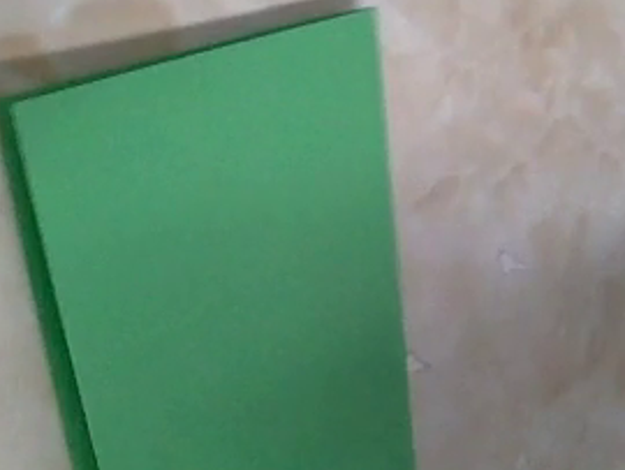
Question: Where along the depth axis is the point at (x=605, y=450), counting from the camera?
Options: 11.6 cm | 24.9 cm | 17.0 cm | 36.4 cm
Answer: 36.4 cm

Question: Is the point at (x=45, y=184) nearer to the camera than the point at (x=376, y=200), or the other way round?
Options: the point at (x=376, y=200) | the point at (x=45, y=184)
Answer: the point at (x=45, y=184)

Question: Estimate the distance from the camera to the point at (x=438, y=191).
Options: 47.3 cm | 24.9 cm | 13.1 cm
Answer: 24.9 cm

Question: Check the photo: how much farther is the point at (x=466, y=366) than the point at (x=15, y=103)?
Options: 12.4 cm | 58.6 cm | 20.8 cm | 34.9 cm
Answer: 12.4 cm

Question: Need depth of the point at (x=40, y=272) from the camera.
Options: 22.9 cm | 15.8 cm
Answer: 15.8 cm

